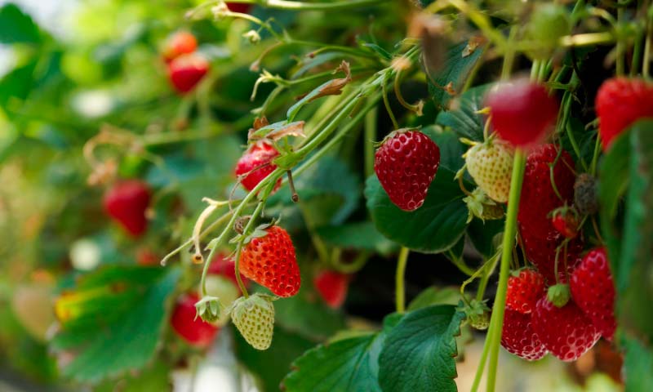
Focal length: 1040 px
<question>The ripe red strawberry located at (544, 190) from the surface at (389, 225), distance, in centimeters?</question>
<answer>11</answer>
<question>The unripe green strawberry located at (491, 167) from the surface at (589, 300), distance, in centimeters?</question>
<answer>7</answer>
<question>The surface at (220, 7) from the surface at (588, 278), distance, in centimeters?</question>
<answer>26</answer>
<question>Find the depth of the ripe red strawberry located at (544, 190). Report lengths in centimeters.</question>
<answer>46</answer>
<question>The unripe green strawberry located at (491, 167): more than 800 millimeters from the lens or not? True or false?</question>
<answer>false</answer>
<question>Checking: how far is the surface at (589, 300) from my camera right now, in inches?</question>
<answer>17</answer>
